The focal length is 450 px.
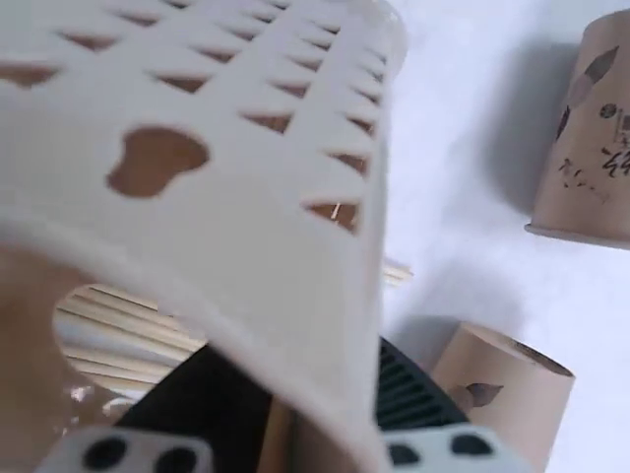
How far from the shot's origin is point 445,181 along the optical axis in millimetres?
241

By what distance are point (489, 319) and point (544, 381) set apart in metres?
0.071

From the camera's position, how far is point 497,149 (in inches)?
9.27

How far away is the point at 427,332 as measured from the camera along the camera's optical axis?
0.269 metres

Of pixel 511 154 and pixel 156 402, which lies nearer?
pixel 156 402

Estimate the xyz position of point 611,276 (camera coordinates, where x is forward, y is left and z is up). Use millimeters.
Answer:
(261, -176, -27)

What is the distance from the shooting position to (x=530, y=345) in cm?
27.5

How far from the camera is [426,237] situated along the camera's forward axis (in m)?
0.251

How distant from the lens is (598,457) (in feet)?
0.990

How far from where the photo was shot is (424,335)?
26.9cm

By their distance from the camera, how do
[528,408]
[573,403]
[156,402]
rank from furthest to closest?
[573,403]
[528,408]
[156,402]

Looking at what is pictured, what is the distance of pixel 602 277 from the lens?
261 millimetres

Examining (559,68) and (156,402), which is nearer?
(156,402)

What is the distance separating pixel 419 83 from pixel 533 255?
118 mm

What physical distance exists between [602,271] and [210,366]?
25.0 cm

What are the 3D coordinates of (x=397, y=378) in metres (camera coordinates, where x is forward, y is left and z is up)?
(0.096, -0.019, -0.032)

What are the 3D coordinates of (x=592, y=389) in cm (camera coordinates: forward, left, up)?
(28.4, -17.9, -10.2)

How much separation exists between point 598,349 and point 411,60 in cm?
20.9

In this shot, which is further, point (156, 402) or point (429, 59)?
point (429, 59)

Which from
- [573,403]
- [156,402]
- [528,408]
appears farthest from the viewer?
[573,403]

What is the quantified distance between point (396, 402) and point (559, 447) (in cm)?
28.2

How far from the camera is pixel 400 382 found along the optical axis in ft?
0.310
